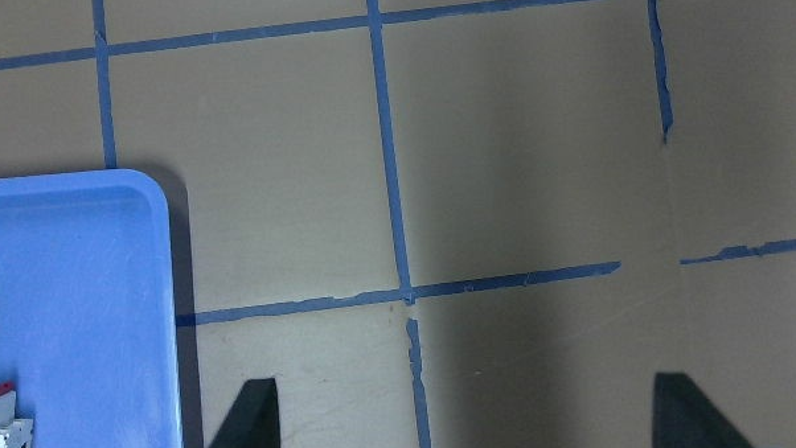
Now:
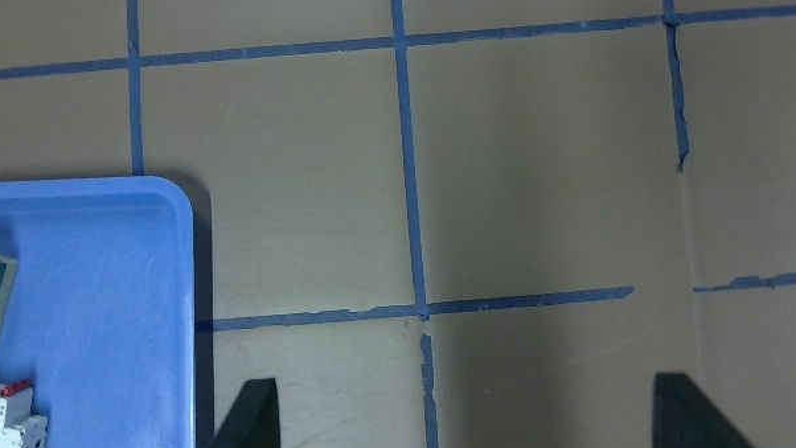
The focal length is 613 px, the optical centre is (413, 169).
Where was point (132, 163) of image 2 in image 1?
[105, 156]
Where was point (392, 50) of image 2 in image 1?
[366, 29]
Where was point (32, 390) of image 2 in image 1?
[14, 393]
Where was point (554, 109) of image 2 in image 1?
[535, 84]
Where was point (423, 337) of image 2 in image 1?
[409, 321]
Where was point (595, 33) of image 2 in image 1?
[575, 5]
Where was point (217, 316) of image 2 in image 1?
[199, 309]
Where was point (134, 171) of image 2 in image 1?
[106, 164]
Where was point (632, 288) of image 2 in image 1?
[619, 263]
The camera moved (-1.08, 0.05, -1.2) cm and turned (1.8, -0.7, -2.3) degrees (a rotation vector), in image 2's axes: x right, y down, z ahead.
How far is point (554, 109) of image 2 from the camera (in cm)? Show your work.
Same point in image 1: (535, 84)
Lens distortion: small
With the camera's turn undone = (535, 84) rotated by (-1.8, 0.7, 2.3) degrees = (545, 108)
Parallax in x = 545 - 554 = -9 px, too small to triangulate
Estimated depth: about 54.9 cm
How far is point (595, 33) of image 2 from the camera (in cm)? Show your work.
Same point in image 1: (575, 5)
Lens distortion: small
With the camera's turn undone = (575, 5) rotated by (-1.8, 0.7, 2.3) degrees = (588, 32)
Parallax in x = 588 - 595 = -7 px, too small to triangulate
Estimated depth: about 55.4 cm
